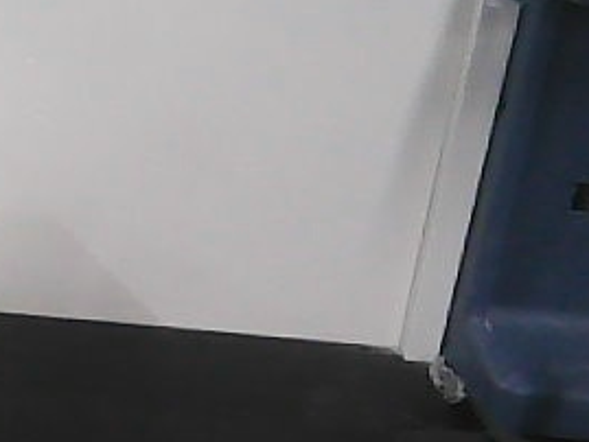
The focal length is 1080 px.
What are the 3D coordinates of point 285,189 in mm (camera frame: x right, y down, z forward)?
(-6, -21, 735)

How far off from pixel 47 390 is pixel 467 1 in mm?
358

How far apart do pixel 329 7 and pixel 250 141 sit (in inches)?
3.94

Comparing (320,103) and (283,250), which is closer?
(320,103)

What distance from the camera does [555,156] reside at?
706mm

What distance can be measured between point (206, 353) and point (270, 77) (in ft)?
0.64

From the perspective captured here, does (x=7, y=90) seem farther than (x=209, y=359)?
No

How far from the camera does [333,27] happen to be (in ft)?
2.26

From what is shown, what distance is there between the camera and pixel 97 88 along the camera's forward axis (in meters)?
0.69

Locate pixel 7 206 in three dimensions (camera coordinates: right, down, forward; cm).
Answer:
(-19.5, -1.0, 72.5)

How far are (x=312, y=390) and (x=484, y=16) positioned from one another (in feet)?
0.86

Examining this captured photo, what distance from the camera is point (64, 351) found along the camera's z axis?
0.73m

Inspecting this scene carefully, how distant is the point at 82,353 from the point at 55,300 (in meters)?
0.05

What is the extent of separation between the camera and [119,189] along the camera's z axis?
2.381 feet

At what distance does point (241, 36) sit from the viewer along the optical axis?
27.00 inches

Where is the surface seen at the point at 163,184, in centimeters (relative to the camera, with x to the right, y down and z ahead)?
(-8.8, -2.4, 72.7)

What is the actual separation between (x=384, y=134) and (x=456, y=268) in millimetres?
106

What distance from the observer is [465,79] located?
701 millimetres

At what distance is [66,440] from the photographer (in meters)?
0.64

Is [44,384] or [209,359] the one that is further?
[209,359]

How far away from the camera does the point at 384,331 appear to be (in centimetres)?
78.9
